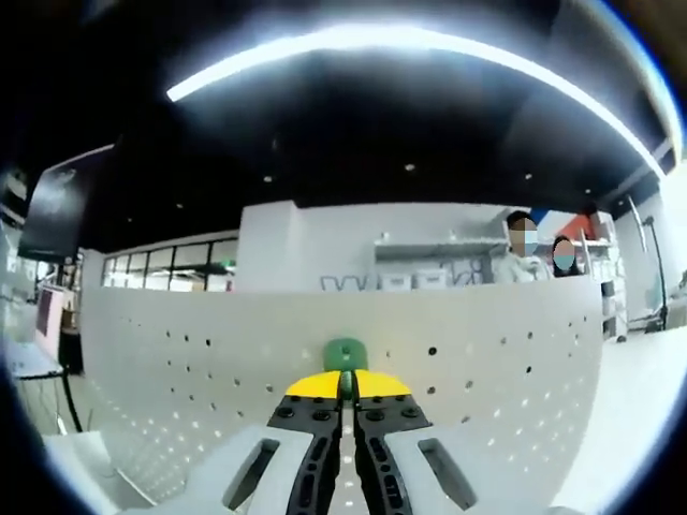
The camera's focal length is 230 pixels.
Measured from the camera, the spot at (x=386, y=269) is 2.51 metres away.
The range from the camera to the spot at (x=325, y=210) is 2.87 metres.
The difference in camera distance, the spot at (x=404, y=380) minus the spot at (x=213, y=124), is -1.51 metres.
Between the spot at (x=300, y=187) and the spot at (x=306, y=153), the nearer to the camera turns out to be the spot at (x=306, y=153).
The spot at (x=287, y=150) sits 2.11 metres from the camera.
